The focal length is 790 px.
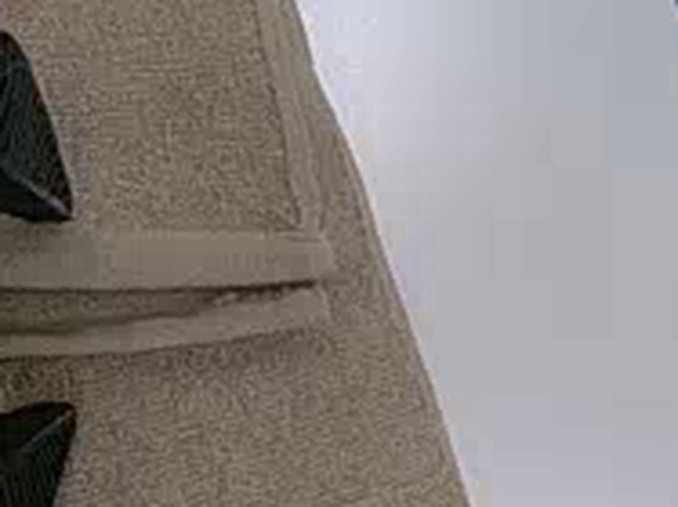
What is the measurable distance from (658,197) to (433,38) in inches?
4.95

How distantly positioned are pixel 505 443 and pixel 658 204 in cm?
15.3

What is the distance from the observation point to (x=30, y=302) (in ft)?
0.644

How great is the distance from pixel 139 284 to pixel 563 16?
0.263 m

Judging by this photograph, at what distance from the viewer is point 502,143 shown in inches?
12.95

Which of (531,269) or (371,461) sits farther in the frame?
(531,269)

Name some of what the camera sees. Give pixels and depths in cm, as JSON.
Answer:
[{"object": "layered hem", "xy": [168, 262], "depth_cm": 22.0}]

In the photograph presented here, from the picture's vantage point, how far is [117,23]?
0.821 feet

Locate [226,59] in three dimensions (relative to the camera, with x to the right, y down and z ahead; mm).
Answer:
(-37, -63, 264)

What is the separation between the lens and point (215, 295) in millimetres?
228

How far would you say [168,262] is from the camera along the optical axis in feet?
0.722

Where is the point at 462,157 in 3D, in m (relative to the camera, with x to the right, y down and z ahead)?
(0.049, -0.038, 0.315)

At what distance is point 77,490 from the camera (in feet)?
0.627

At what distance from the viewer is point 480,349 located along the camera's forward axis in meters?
0.279

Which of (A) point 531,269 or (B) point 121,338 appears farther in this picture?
(A) point 531,269

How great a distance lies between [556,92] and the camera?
35.8 cm

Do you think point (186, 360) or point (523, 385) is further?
point (523, 385)

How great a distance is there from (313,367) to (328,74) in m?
0.121
